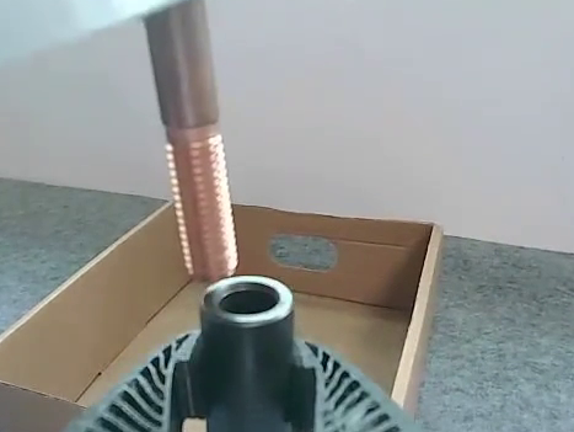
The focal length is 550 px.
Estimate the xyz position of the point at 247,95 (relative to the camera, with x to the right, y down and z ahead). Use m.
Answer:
(-0.032, -0.099, 0.465)

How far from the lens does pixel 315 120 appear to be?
45.0cm

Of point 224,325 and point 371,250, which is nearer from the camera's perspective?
point 224,325

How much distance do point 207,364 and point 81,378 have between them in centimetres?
22.6

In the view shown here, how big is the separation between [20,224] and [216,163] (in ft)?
1.717

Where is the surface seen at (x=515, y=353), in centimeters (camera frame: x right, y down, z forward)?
(13.5, 8.1, 31.9)

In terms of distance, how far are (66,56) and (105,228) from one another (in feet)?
0.521

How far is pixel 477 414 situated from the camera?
11.01 inches

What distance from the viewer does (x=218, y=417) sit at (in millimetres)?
113

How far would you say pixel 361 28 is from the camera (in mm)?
404

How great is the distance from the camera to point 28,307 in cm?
42.2

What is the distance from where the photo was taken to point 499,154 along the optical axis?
0.404 metres

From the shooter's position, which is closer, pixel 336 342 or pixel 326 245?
pixel 336 342

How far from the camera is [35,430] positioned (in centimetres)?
25.4

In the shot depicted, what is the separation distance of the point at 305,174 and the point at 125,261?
0.194 metres

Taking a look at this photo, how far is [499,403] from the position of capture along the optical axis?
0.937 ft

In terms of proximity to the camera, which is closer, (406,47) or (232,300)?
(232,300)

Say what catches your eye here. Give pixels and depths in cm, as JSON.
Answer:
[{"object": "box", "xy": [386, 271], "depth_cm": 34.9}, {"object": "black sleeve", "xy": [246, 363], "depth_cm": 10.6}]
